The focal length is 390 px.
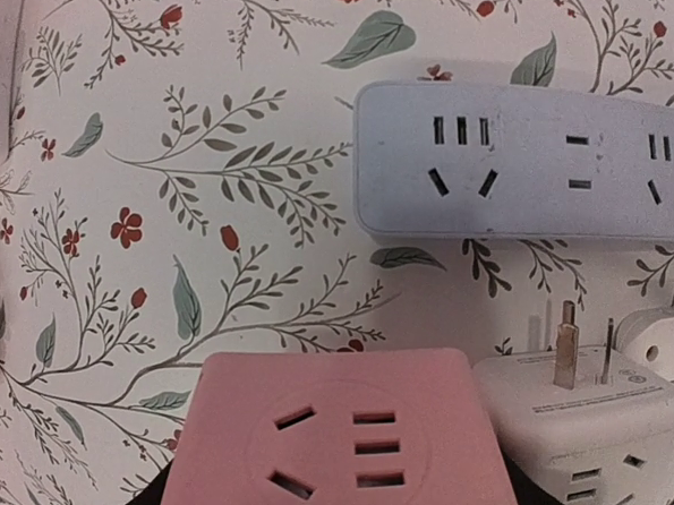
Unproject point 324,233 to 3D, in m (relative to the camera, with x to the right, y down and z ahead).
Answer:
(-0.004, -0.006, 0.131)

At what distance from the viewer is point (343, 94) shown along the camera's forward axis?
0.419ft

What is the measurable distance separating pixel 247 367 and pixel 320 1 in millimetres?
130

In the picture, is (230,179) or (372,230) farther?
(230,179)

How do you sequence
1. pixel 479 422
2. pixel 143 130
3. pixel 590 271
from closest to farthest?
pixel 479 422, pixel 590 271, pixel 143 130

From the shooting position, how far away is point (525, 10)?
11.6 cm

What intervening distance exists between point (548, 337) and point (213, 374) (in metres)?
0.111

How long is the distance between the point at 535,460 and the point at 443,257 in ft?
0.238

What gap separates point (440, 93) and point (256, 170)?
0.226 feet

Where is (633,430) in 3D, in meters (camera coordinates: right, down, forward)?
(0.071, 0.043, 0.067)

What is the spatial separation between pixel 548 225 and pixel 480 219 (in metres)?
0.020

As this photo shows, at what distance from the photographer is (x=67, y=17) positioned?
144mm

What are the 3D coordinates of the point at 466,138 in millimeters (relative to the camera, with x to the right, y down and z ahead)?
(35, -30, 97)

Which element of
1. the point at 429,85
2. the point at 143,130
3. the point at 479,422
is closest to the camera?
the point at 479,422

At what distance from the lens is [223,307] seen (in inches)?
5.43

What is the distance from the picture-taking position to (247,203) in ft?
0.441

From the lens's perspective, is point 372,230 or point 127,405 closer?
point 372,230

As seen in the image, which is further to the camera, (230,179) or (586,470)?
(230,179)

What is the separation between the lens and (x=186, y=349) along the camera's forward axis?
0.464 feet

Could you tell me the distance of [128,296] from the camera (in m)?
0.144

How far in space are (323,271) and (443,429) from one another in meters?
0.076

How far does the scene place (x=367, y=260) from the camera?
130mm

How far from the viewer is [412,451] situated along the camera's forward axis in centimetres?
6.1
